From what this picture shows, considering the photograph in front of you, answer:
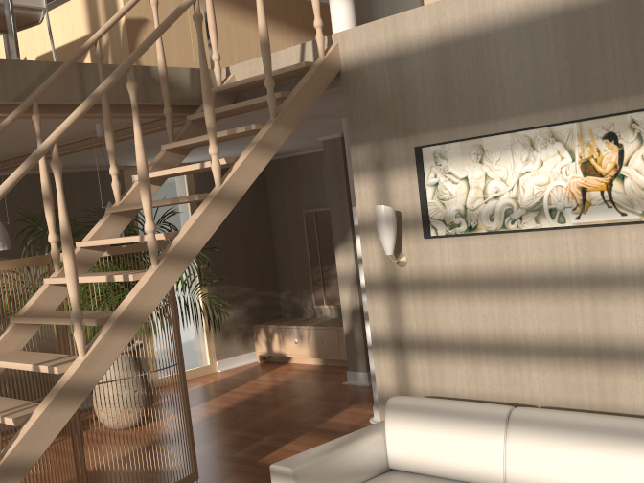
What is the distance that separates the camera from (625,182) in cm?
371

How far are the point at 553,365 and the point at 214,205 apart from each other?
182cm

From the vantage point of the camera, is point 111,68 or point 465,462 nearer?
point 465,462

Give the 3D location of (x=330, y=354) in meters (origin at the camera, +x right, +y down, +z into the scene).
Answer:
(0.09, 1.22, 9.15)

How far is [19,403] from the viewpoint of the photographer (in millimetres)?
3798

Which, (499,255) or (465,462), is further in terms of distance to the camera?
(499,255)

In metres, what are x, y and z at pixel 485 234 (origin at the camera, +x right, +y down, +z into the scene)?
(0.82, -0.04, 4.27)

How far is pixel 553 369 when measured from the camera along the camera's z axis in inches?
160

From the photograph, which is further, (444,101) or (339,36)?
(339,36)

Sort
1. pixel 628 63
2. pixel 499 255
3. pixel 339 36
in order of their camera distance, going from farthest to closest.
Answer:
pixel 339 36, pixel 499 255, pixel 628 63

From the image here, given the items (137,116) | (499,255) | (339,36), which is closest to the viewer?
(137,116)

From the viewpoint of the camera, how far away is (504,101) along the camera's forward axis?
4.11m

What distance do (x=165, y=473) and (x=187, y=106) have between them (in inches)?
100

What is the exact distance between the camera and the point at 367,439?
4174mm

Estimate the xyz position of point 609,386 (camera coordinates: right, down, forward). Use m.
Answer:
(1.33, 0.67, 3.87)

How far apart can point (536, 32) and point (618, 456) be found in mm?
1937

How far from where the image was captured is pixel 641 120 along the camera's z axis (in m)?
3.63

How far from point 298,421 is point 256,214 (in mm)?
3800

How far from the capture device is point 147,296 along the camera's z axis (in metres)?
3.86

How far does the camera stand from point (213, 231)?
4146mm

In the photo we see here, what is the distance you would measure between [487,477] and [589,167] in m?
1.47

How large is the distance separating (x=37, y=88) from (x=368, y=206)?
1.89 meters

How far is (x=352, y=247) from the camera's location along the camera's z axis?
26.4 ft
